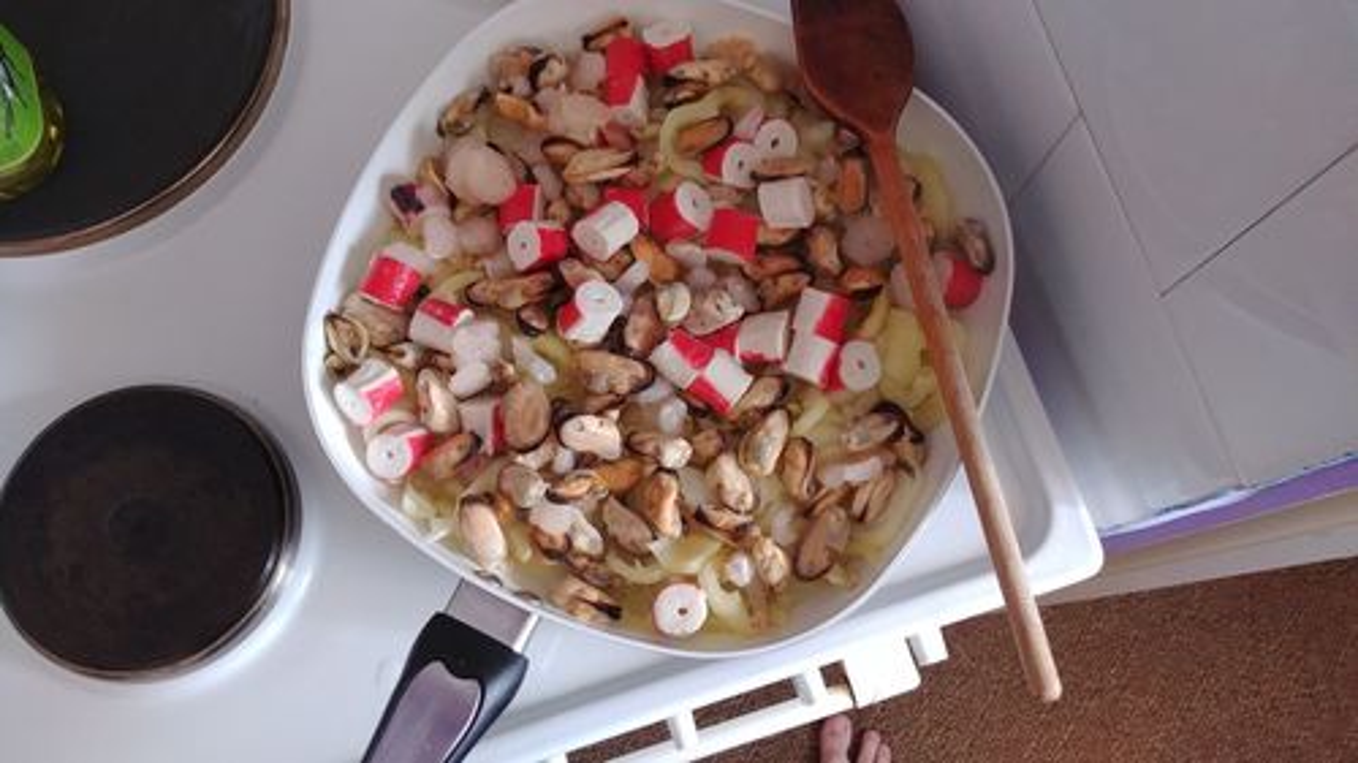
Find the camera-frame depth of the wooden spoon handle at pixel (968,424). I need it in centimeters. 77.7 centimeters
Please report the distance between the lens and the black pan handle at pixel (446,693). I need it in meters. 0.793 meters
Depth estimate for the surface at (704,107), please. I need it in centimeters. 84.7 centimeters
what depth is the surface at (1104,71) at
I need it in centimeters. 74.7 centimeters
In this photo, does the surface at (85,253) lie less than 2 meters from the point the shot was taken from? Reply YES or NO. YES
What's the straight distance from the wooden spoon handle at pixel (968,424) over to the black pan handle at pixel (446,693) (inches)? 9.4 inches
